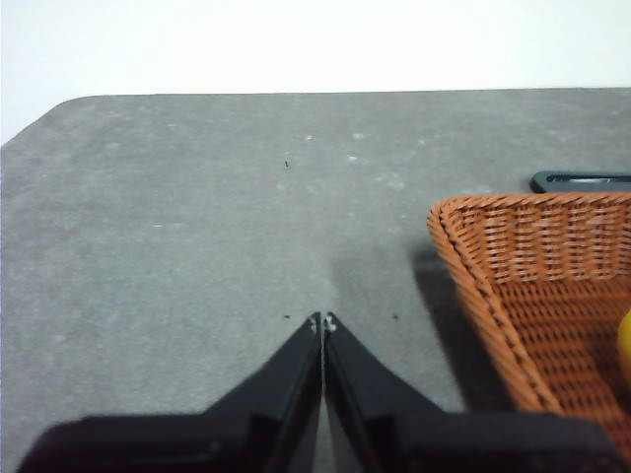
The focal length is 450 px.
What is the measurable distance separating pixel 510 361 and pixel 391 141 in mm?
415

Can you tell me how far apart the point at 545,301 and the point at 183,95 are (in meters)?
0.62

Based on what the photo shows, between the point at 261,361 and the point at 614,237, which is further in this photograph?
the point at 614,237

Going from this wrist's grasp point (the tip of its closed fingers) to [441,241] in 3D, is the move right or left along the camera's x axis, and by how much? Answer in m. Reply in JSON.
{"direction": "right", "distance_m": 0.070}

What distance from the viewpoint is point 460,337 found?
0.29 metres

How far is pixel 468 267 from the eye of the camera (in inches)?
9.64

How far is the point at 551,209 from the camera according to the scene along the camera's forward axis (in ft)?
1.03

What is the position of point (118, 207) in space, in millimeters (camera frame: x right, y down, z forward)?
(-190, -28, 419)

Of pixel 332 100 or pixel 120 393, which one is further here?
pixel 332 100

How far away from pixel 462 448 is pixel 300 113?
25.07 inches

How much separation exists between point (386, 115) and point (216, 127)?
9.52 inches

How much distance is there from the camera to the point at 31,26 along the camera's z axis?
654 mm

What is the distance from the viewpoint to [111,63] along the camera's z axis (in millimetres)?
694

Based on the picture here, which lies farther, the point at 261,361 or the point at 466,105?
the point at 466,105

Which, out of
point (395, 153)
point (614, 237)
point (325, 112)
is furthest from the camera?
point (325, 112)

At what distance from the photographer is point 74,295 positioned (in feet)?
1.04

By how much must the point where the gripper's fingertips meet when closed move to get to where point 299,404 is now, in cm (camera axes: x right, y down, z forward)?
(-0.5, 0.6, -4.4)

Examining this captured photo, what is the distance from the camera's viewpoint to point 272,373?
0.304 ft

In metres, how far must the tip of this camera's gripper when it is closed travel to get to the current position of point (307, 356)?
0.03

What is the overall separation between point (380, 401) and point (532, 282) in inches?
10.77

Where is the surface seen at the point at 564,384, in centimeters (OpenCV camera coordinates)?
(13.0, 8.0, 24.2)

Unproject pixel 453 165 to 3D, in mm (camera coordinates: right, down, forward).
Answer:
(148, -82, 510)

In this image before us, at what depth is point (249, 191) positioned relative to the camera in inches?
17.68

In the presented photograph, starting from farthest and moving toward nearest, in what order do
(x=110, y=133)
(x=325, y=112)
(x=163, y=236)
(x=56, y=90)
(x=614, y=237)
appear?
(x=56, y=90), (x=325, y=112), (x=110, y=133), (x=163, y=236), (x=614, y=237)

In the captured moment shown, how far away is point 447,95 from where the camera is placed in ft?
2.42

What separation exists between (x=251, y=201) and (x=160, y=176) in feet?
0.38

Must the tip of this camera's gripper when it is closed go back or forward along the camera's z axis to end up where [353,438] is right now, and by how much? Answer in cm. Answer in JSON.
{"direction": "back", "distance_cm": 5.0}
